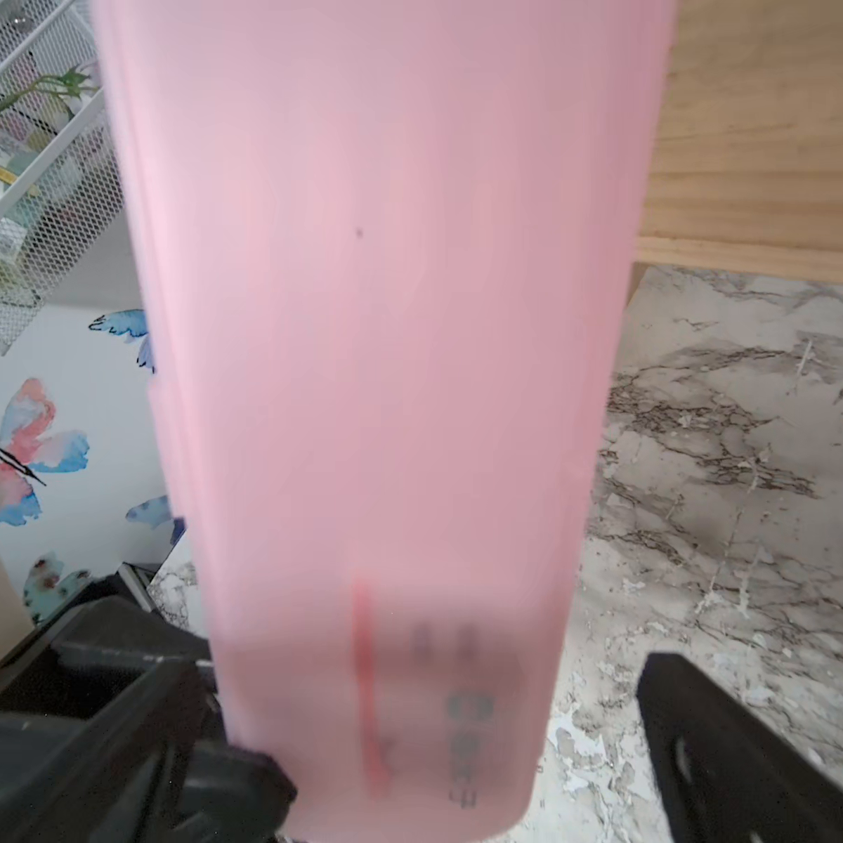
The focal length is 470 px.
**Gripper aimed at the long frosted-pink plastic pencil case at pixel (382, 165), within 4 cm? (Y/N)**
N

